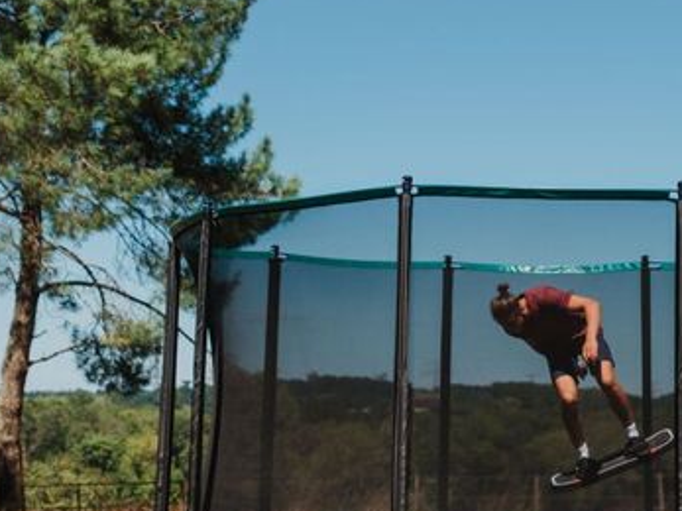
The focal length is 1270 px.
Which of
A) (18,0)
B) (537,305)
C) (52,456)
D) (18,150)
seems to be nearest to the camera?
(537,305)

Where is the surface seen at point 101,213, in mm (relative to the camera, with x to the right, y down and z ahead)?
(-2468, -423, 13778)

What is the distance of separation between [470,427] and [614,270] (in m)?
1.12

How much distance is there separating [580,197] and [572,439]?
5.50 feet

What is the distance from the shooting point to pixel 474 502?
6742 mm

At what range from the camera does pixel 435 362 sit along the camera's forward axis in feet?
21.7

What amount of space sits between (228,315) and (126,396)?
12.2 m

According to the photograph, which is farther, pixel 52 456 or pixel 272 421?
pixel 52 456

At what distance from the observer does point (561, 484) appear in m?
6.27

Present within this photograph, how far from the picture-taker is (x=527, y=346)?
20.1 ft

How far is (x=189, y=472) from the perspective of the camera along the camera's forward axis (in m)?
5.60

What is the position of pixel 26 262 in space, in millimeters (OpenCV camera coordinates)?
(-3652, 104, 15590)

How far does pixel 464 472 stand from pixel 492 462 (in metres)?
0.18

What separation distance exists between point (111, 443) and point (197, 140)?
167ft

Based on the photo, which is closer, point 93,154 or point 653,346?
point 653,346

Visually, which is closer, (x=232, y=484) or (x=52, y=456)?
(x=232, y=484)

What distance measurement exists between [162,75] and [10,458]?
5446 millimetres

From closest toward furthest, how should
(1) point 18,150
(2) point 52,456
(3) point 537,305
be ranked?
(3) point 537,305, (1) point 18,150, (2) point 52,456

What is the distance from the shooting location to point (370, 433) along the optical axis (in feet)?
19.6

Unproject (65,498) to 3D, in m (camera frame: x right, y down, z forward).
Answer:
(-4.68, 4.19, 22.41)

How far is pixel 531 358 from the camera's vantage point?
20.2ft

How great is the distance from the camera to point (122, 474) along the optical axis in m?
60.8

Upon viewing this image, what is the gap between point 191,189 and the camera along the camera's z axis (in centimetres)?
1615
